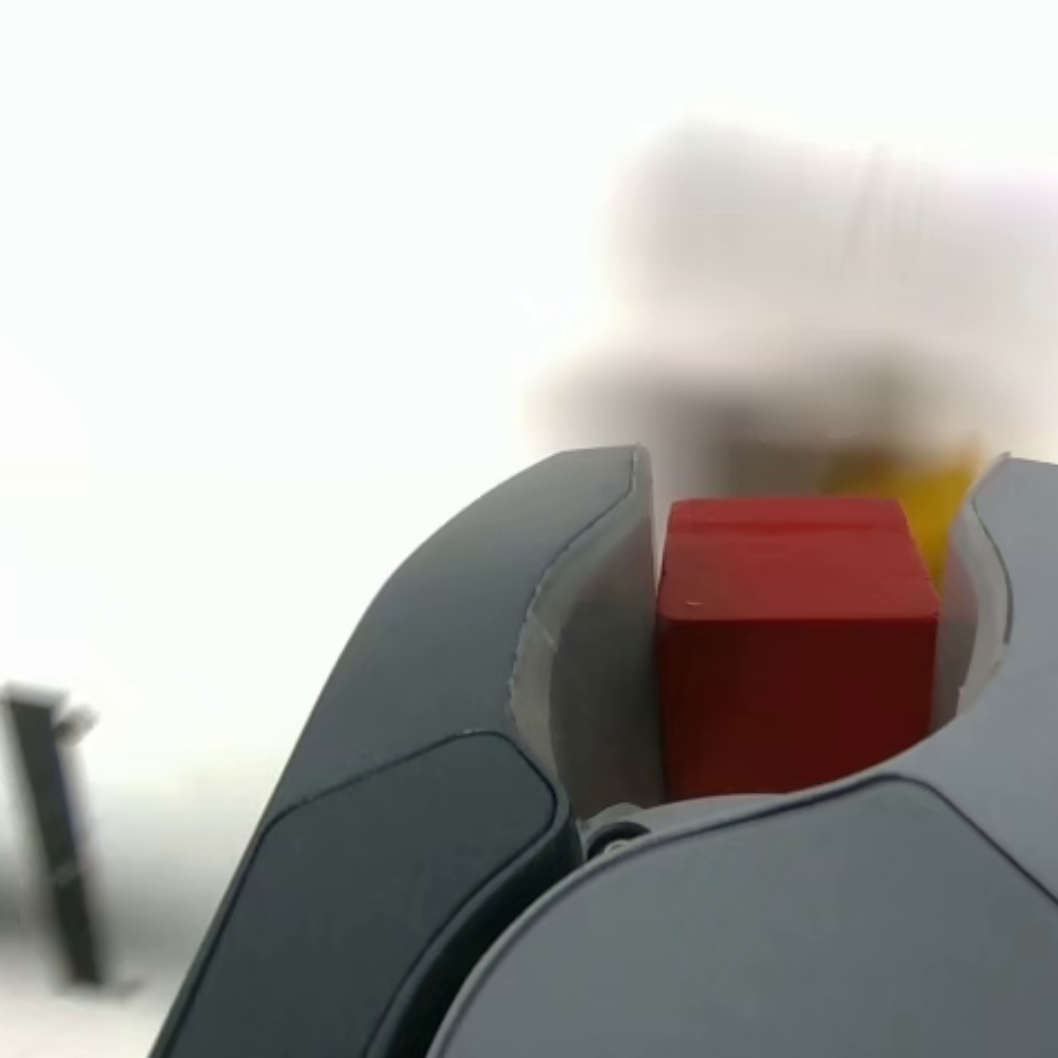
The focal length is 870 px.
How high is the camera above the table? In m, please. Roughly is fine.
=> approx. 0.20 metres
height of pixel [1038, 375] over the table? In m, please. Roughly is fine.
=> approx. 0.00 metres
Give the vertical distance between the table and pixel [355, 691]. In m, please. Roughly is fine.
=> approx. 0.14 metres
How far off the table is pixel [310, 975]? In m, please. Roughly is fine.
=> approx. 0.17 metres
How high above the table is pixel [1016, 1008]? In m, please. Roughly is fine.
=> approx. 0.17 metres
